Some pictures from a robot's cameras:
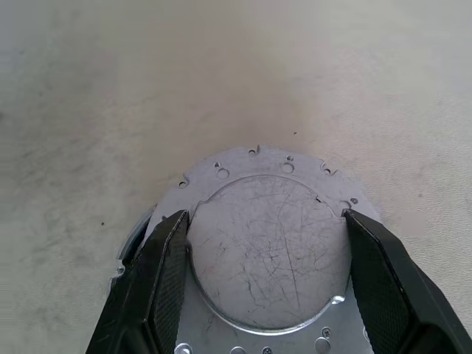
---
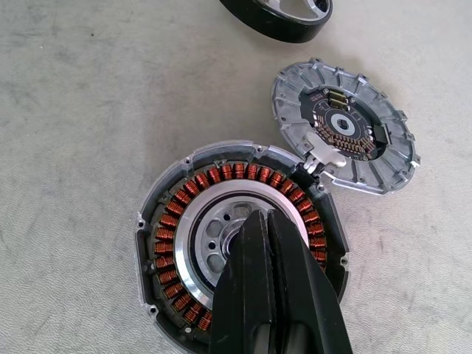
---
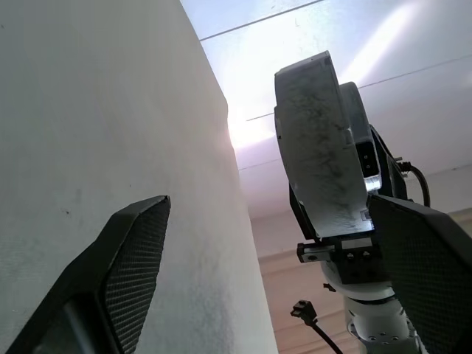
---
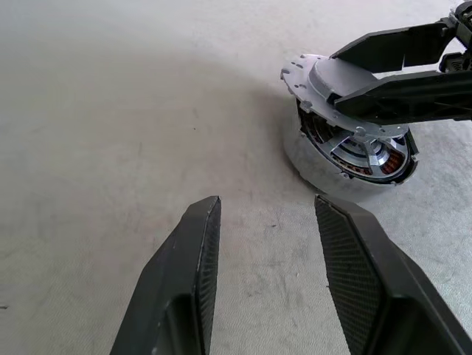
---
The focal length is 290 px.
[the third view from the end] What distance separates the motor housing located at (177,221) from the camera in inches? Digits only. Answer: 4.8
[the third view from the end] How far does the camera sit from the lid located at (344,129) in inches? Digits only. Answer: 6.3
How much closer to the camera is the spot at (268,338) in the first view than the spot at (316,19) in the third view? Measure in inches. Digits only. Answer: 27.3
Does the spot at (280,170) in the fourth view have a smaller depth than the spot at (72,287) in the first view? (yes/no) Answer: No
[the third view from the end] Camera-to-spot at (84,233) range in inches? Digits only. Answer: 5.3
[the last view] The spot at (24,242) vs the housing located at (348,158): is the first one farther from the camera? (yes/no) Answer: No
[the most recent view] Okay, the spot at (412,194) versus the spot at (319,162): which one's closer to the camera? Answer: spot at (319,162)
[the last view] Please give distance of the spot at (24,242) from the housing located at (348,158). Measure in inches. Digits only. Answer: 6.8
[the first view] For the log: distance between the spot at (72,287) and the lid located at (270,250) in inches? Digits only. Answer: 4.1
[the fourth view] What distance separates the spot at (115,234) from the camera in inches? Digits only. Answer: 5.5
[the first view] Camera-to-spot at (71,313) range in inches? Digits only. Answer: 5.3
